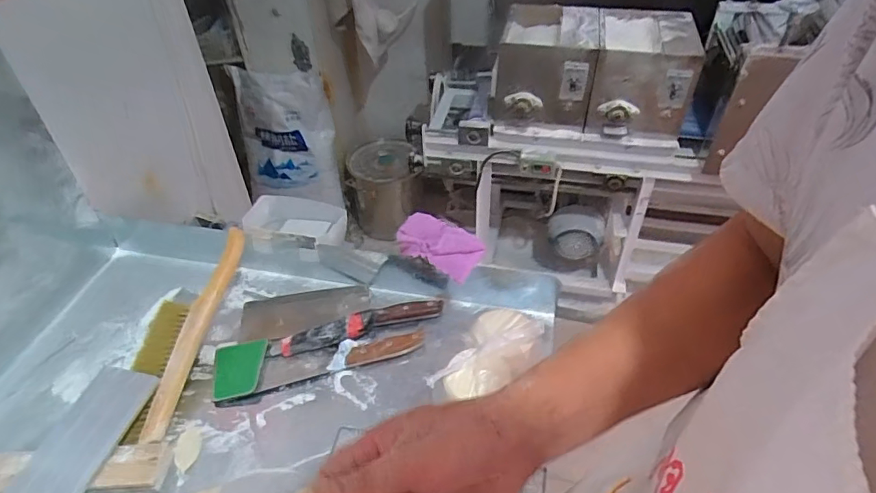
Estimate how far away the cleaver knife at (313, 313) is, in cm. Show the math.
Edge pixels: (239, 327), (372, 303)
True size across the line of sight ≈ 22.2 cm
Apparent size = √((372 - 239)² + (327 - 303)²) = 135 px
Focal length ≈ 520 px
Depth = focal length · true size / apparent size = 520 · 22.2 / 135 = 85.5 cm
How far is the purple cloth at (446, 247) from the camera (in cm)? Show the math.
Edge pixels: (400, 225), (478, 264)
True size across the line of sight ≈ 13.8 cm
Apparent size = √((478 - 400)² + (264 - 225)²) = 87 px
Depth = focal length · true size / apparent size = 520 · 13.8 / 87 = 82.5 cm
